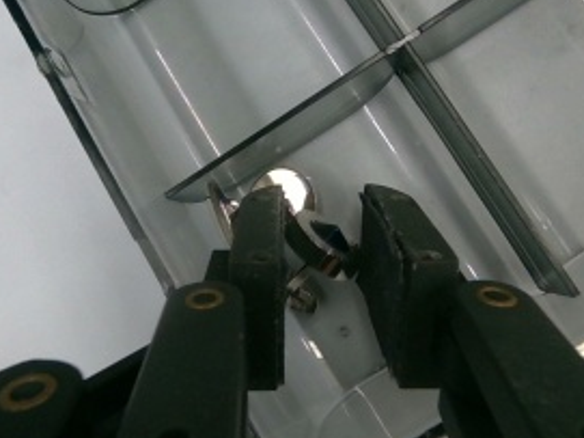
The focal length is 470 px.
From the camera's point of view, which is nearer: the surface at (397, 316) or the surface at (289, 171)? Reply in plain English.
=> The surface at (397, 316) is closer to the camera.
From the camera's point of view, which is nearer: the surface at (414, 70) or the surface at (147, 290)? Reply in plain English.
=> The surface at (414, 70) is closer to the camera.
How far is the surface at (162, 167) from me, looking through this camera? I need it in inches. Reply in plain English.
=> Around 4.8 inches.
